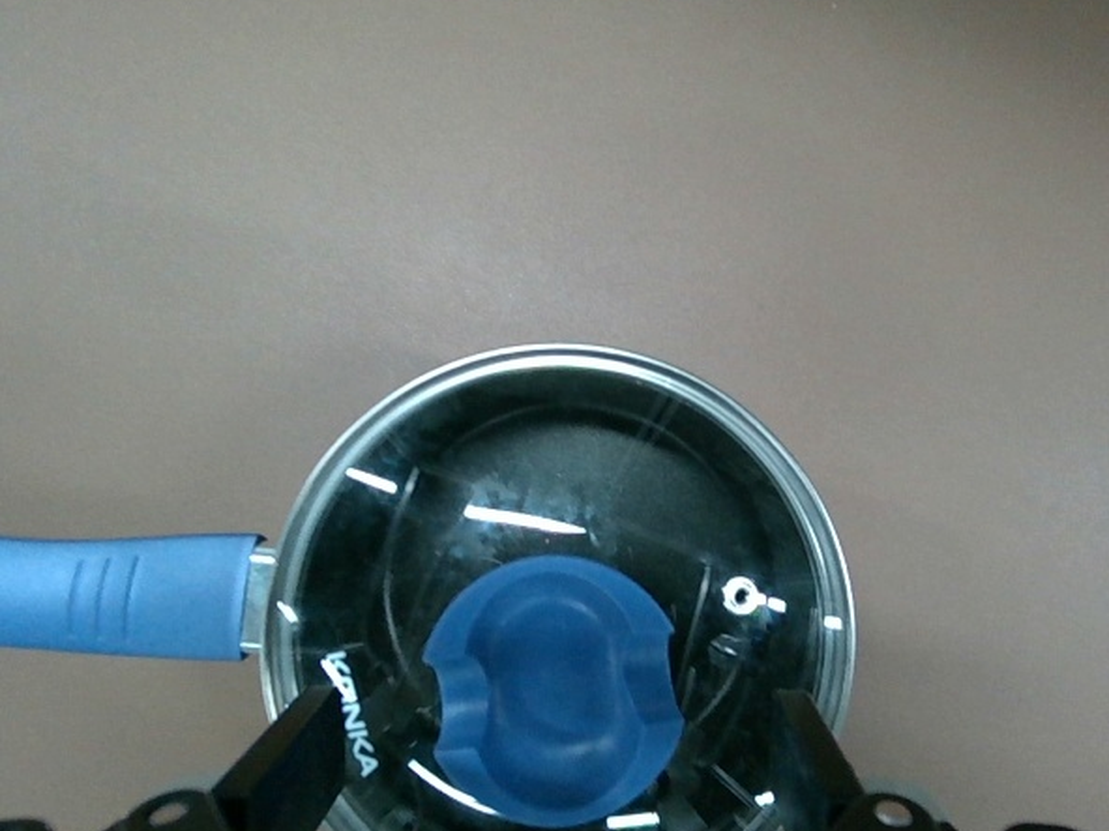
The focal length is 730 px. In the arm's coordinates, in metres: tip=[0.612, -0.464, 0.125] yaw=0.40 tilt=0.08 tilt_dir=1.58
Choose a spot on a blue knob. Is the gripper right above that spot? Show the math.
Blue knob: at (555, 695)
Spot straight below the gripper: (559, 703)
Gap right in the picture ≈ -0.001 m
Gap up in the picture ≈ 0.003 m
Picture right, in the arm's axes = (cos(yaw), sin(yaw)) = (cos(0.40), sin(0.40)) = (0.921, 0.389)
Picture up, in the arm's axes = (-sin(yaw), cos(yaw)) = (-0.389, 0.921)
Move = gap right × picture right + gap up × picture up = -0.001 × (0.921, 0.389) + 0.003 × (-0.389, 0.921) = (-0.002, 0.002) m
Target = tip + move = (0.612, -0.464) + (-0.002, 0.002) = (0.610, -0.462) m
Distance to move = √((-0.002)² + 0.002²) = 0.003 m
Lined up (within 0.02 m)? 0.003 < 0.02, so yes
